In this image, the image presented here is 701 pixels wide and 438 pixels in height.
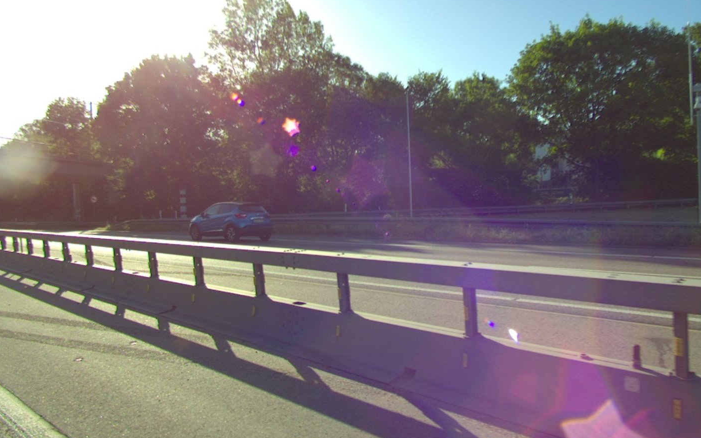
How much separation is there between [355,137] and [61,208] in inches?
1742

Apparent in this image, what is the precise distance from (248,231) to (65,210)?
5811 centimetres

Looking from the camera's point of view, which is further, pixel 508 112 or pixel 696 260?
pixel 508 112

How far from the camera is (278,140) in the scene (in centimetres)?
4795

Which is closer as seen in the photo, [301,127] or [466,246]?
[466,246]

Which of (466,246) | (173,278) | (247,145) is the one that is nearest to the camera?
(173,278)

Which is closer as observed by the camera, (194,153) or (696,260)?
(696,260)

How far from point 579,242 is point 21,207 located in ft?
252

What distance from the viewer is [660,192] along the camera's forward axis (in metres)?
47.5

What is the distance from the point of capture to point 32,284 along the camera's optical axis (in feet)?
33.5

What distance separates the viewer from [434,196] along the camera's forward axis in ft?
147

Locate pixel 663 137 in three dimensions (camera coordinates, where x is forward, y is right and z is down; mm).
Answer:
(45504, 28945, -7360)

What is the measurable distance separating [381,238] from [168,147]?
3351 cm

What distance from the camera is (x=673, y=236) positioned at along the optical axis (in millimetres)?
13558

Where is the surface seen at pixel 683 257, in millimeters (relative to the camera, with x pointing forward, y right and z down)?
(11570, 7805, 873)

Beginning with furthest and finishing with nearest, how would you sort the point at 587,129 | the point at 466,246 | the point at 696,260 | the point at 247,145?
the point at 247,145 → the point at 587,129 → the point at 466,246 → the point at 696,260

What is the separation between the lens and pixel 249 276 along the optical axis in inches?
357

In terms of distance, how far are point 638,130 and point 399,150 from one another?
23.2 metres

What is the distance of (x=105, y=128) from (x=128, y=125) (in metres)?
3.03

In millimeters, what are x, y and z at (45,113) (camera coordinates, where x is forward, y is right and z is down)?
(77470, -46904, -15851)

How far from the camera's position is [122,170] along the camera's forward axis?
5671cm

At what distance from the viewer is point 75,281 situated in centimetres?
931

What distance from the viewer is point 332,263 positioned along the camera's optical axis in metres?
11.2
